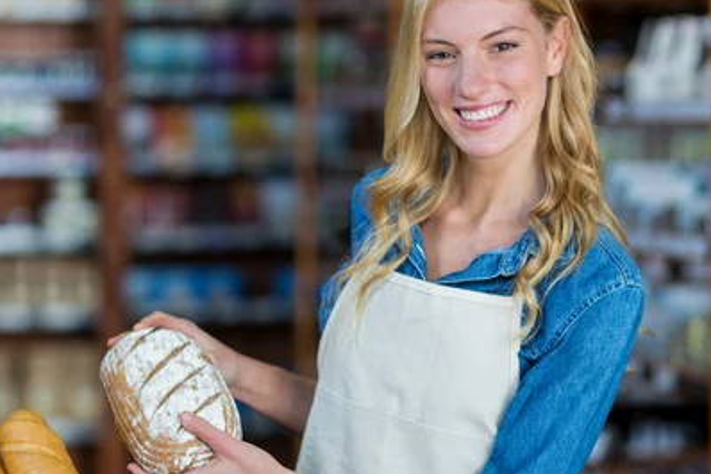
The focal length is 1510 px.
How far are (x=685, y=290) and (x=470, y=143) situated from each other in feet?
7.92

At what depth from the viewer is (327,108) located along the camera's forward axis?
6.54 meters

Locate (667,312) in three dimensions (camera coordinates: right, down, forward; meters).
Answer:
(0.88, 0.21, 4.28)

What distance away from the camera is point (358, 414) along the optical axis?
208 cm

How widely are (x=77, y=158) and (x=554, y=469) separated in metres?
5.00

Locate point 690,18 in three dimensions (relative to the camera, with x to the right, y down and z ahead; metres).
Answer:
(0.95, -0.62, 4.33)

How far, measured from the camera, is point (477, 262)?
203 cm

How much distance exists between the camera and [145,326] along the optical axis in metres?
1.95

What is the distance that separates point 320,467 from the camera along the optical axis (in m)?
2.13

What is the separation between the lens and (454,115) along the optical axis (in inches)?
79.5

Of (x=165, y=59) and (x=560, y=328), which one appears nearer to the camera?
(x=560, y=328)

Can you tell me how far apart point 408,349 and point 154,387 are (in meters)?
0.39

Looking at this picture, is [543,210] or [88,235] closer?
[543,210]

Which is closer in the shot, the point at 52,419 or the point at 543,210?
the point at 543,210

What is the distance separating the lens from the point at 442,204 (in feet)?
7.26

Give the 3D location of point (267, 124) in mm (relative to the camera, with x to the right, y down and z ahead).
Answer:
(-401, -511, 6881)

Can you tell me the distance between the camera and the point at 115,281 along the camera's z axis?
21.6ft

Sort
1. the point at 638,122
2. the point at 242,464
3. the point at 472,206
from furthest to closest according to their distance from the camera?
the point at 638,122 > the point at 472,206 > the point at 242,464

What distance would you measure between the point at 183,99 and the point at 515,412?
16.6ft

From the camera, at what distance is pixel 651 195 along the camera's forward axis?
4.28 m

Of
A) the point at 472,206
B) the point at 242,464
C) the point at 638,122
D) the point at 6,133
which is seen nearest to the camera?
the point at 242,464

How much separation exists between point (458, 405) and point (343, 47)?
182 inches

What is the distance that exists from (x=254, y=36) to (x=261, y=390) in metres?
4.70
